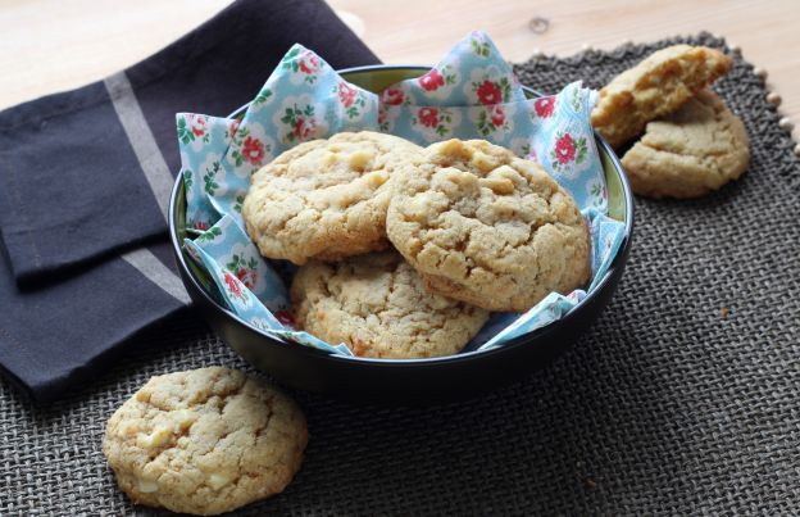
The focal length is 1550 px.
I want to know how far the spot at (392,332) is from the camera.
Close to 58 cm.
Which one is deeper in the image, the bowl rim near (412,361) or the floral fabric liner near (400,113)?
The floral fabric liner, by depth.
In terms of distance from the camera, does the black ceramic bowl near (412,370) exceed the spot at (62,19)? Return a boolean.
False
